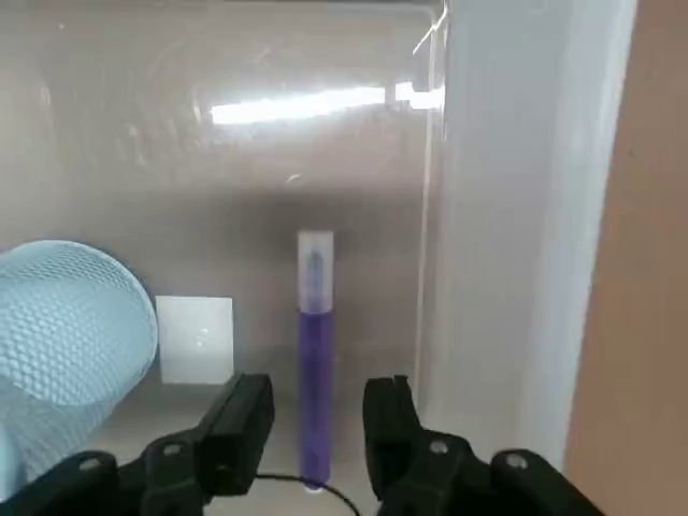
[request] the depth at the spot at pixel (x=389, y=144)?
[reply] 0.183m
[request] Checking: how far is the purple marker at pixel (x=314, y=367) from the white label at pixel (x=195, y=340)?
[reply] 0.059m
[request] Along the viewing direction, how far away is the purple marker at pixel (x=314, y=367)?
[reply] 0.202m
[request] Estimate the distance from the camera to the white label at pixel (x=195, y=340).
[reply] 0.199m
